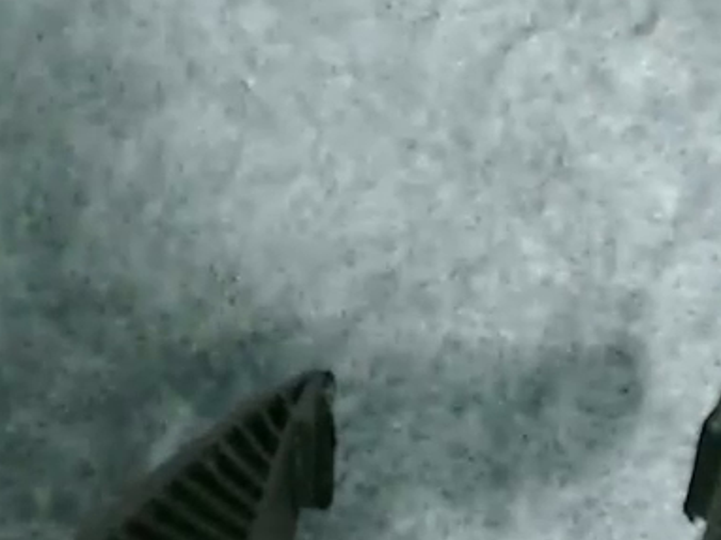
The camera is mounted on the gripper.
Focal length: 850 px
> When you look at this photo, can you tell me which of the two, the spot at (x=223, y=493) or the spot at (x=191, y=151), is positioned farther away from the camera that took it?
The spot at (x=191, y=151).
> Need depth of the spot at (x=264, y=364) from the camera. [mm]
141 millimeters.
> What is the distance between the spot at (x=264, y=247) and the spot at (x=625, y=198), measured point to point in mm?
61 millimeters.
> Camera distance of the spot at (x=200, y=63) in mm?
148 millimeters.
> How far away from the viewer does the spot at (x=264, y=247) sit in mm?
144 millimeters.
